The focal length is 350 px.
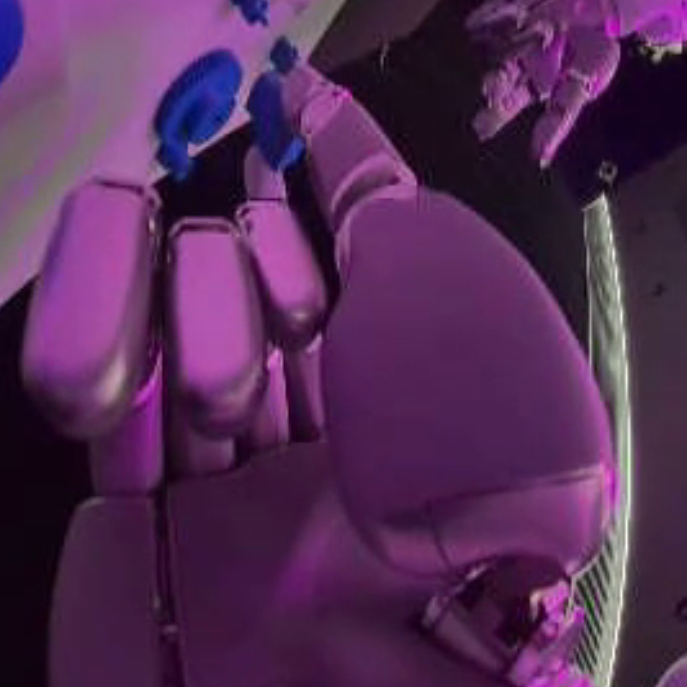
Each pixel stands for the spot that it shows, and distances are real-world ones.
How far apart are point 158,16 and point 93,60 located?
0.030 m

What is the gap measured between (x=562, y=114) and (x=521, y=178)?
1.711 meters

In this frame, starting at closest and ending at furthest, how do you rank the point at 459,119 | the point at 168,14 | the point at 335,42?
the point at 168,14, the point at 335,42, the point at 459,119

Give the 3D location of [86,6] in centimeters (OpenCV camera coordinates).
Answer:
(-8.3, -7.8, 6.7)

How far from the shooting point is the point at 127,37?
95mm

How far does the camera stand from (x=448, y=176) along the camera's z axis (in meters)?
1.126

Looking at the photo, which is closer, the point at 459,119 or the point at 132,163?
the point at 132,163

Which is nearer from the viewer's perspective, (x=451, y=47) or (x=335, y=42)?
(x=335, y=42)

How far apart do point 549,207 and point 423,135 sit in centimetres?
118.7

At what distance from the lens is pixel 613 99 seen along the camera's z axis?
5.801ft

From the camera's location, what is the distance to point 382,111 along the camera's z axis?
96.4cm

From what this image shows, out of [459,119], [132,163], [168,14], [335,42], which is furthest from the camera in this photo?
[459,119]

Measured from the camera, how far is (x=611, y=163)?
82.62 inches

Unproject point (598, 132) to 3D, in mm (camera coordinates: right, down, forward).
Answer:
(2016, -1194, 2032)

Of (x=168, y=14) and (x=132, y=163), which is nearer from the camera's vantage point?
(x=168, y=14)

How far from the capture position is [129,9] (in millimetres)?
84

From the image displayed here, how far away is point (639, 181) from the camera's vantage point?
1919 millimetres

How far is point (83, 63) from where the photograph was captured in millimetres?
85

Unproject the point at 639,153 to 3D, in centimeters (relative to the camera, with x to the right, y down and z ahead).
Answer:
(225.2, -99.2, 185.3)

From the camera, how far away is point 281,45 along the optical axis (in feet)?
0.661

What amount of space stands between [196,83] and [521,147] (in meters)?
2.093

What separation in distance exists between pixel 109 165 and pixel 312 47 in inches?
8.00

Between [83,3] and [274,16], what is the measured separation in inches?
5.39
